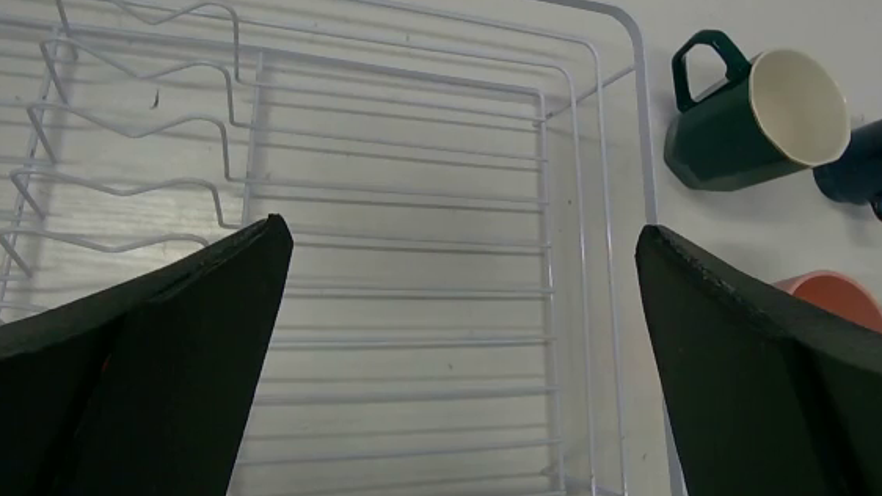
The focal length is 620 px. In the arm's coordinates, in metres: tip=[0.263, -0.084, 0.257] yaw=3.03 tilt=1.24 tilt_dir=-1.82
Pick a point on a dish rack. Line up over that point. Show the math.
Dish rack: pixel (433, 146)
Going straight down, the gripper lands at: (327, 315)
Error right in the picture: about 0.061 m
Error up in the picture: about 0.115 m
Picture right, in the arm's axes = (cos(yaw), sin(yaw)) = (cos(3.03), sin(3.03)) = (-0.994, 0.111)
Picture up, in the arm's axes = (-sin(yaw), cos(yaw)) = (-0.111, -0.994)
Move = error right * picture right + error up * picture up = 0.061 * (-0.994, 0.111) + 0.115 * (-0.111, -0.994) = (-0.073, -0.108) m
Target = tip + move = (0.263, -0.084) + (-0.073, -0.108) = (0.190, -0.192) m
Length of the move = sqrt((-0.073)^2 + (-0.108)^2) = 0.130 m
Lined up before moving (within 0.02 m)? 0.130 >= 0.02, so no
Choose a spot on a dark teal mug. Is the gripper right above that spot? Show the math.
Dark teal mug: pixel (719, 127)
Going straight down, the gripper lands at: (327, 315)
Error right in the picture: about 0.236 m
Error up in the picture: about 0.126 m
Picture right, in the arm's axes = (cos(yaw), sin(yaw)) = (cos(3.03), sin(3.03)) = (-0.994, 0.111)
Picture up, in the arm's axes = (-sin(yaw), cos(yaw)) = (-0.111, -0.994)
Move = error right * picture right + error up * picture up = 0.236 * (-0.994, 0.111) + 0.126 * (-0.111, -0.994) = (-0.249, -0.099) m
Target = tip + move = (0.263, -0.084) + (-0.249, -0.099) = (0.014, -0.183) m
Length of the move = sqrt((-0.249)^2 + (-0.099)^2) = 0.268 m
Lined up (within 0.02 m)? 0.268 >= 0.02, so no
